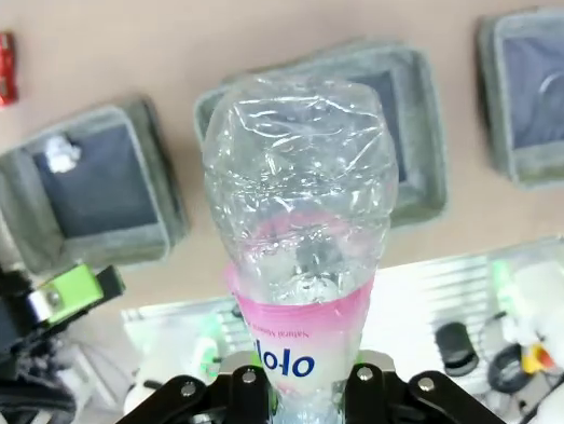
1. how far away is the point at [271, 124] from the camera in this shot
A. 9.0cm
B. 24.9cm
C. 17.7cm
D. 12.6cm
A
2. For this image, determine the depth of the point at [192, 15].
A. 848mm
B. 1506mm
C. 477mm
C
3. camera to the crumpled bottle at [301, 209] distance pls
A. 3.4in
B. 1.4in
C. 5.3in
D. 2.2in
A
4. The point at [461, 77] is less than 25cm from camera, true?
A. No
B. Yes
A
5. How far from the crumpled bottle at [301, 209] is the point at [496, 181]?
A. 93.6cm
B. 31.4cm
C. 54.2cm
C
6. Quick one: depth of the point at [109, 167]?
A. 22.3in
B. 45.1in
A
